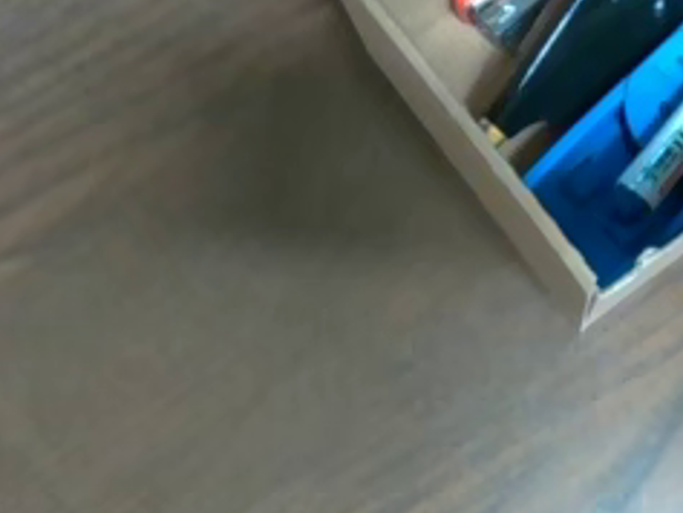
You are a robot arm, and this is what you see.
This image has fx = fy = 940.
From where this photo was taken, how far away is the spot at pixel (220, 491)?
Roughly 35.0 cm.
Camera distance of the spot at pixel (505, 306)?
Roughly 33.9 cm.
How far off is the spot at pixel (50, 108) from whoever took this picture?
Roughly 39.4 cm.
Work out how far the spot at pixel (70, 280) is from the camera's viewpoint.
Roughly 37.8 cm.
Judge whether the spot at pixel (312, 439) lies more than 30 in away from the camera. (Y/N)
N.
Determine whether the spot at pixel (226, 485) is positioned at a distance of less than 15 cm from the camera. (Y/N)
N.
